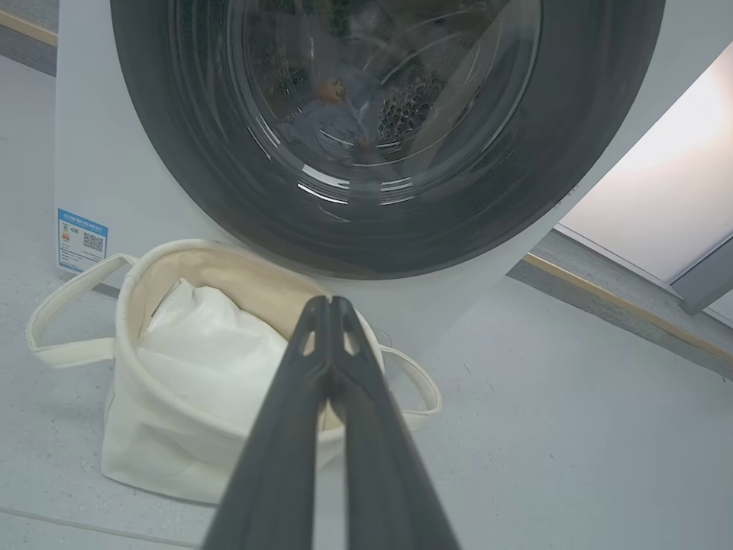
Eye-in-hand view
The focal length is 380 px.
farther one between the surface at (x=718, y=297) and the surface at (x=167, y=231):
The surface at (x=718, y=297).
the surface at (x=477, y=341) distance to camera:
100.3 cm.
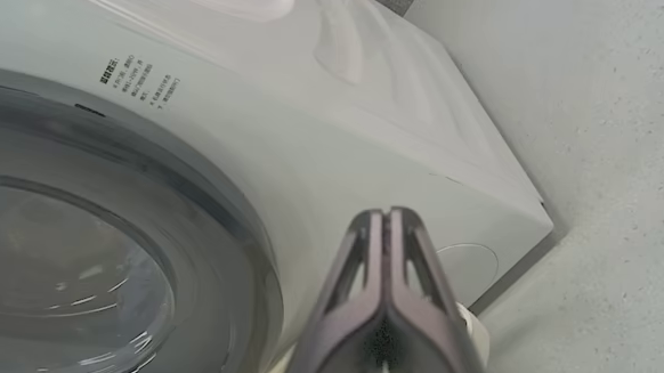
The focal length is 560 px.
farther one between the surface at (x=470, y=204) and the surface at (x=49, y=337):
The surface at (x=49, y=337).
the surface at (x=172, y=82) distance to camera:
42.3 cm.
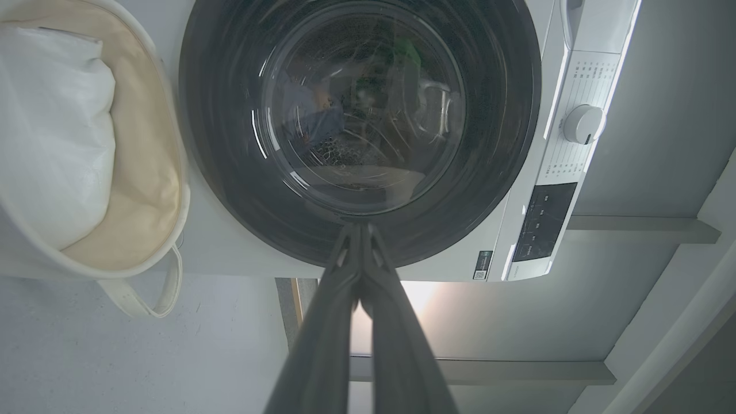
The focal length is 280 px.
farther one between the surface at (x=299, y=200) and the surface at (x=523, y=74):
The surface at (x=299, y=200).
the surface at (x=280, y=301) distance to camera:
152.7 cm.
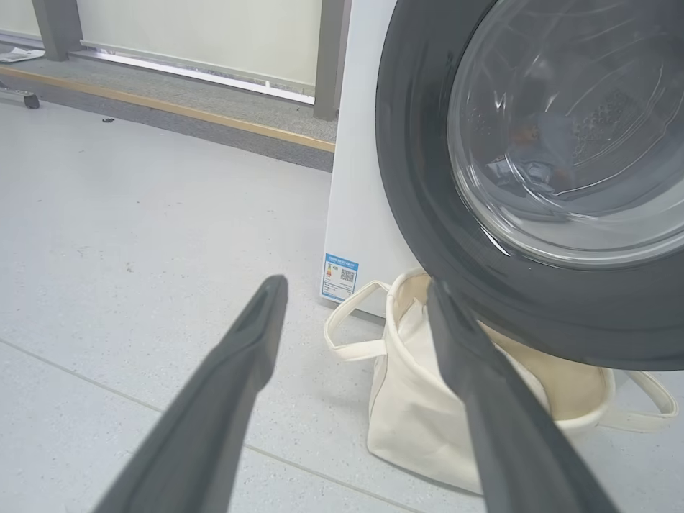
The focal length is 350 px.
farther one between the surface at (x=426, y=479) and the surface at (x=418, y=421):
The surface at (x=426, y=479).
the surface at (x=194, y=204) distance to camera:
108.7 cm.
